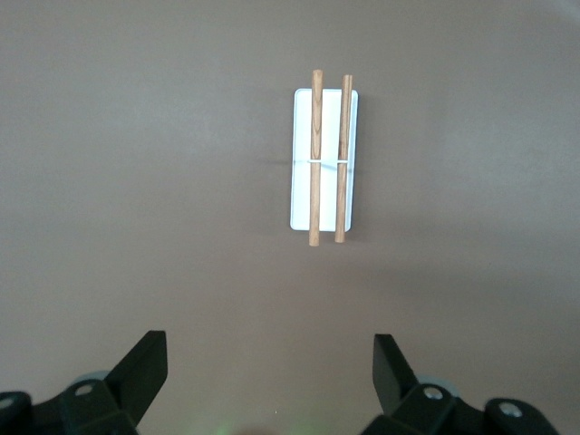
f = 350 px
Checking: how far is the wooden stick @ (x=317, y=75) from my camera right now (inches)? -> The wooden stick @ (x=317, y=75) is at a depth of 18 in.
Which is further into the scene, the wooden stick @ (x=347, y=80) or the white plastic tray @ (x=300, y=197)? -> Checking the wooden stick @ (x=347, y=80) against the white plastic tray @ (x=300, y=197), the farther from the camera turns out to be the white plastic tray.
